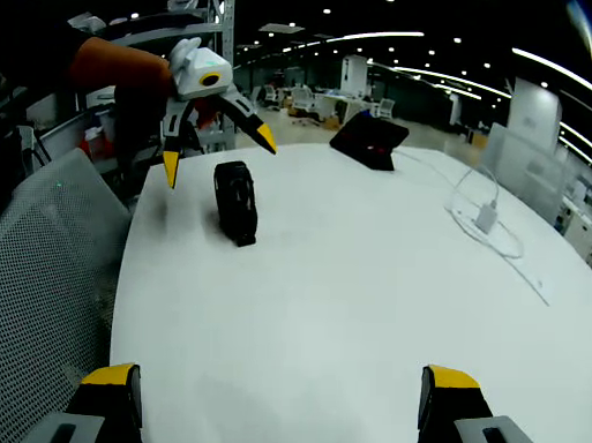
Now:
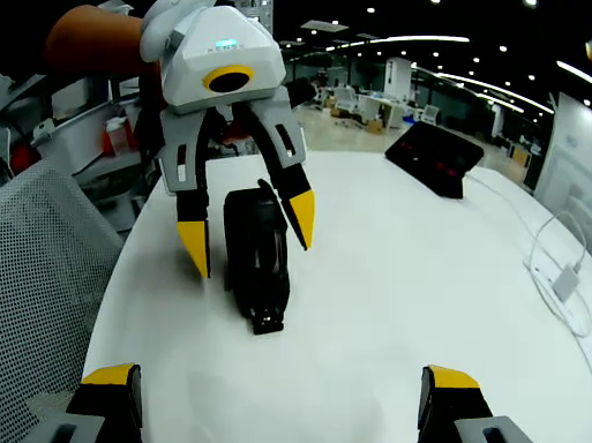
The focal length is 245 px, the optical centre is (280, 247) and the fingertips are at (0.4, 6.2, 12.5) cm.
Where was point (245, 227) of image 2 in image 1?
[228, 182]
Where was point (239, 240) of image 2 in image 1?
[225, 189]
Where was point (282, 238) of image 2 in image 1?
[251, 186]
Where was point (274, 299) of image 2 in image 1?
[246, 227]
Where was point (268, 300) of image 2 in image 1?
[242, 228]
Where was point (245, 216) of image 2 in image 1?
[228, 176]
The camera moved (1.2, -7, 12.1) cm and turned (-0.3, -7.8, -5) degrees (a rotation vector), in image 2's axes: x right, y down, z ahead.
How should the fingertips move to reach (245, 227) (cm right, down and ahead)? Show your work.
In image 1: (228, 182)
Lens distortion: too large to triangulate
Estimated depth ≈ 17.7 cm
Right of the camera = (x − centre x) × depth / focal length = (245 − 280) × 17.7 / 245 = -2.5 cm
Down from the camera = (y − centre y) × depth / focal length = (227 − 247) × 17.7 / 245 = -1.4 cm
Offset = (right, down, depth) − fingertips = (-2.5, -1.4, 17.7) − (0.4, 6.2, 12.5) = (-2.9, -7.6, 5.2) cm
Is that point where the fingertips would close? no
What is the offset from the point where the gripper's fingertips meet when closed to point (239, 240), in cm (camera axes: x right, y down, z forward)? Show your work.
In image 1: (225, 189)
Lens distortion: small
Corrected for the turn = (225, 189) rotated by (0.3, 7.8, 5) degrees = (264, 186)
Disparity in y = 186 − 240 = -54 px
Pixels from centre = 186 − 247 = -61 px
Depth = (focal length × move down − pixels from centre × move ahead) / disparity = (245 × (-7) − (-61) × 12.1) / (-54) = (-1715 − (-738.1)) / (-54) = -976.9 / (-54) = 18.1 cm
Right of the camera = (x − centre x) × depth / focal length = (239 − 280) × 18.1 / 245 = -3.0 cm
Down from the camera = (y − centre y) × depth / focal length = (240 − 247) × 18.1 / 245 = -0.5 cm
Offset = (right, down, depth) − fingertips = (-3.0, -0.5, 18.1) − (0.4, 6.2, 12.5) = (-3.4, -6.7, 5.6) cm
Is that point where the fingertips would close? no
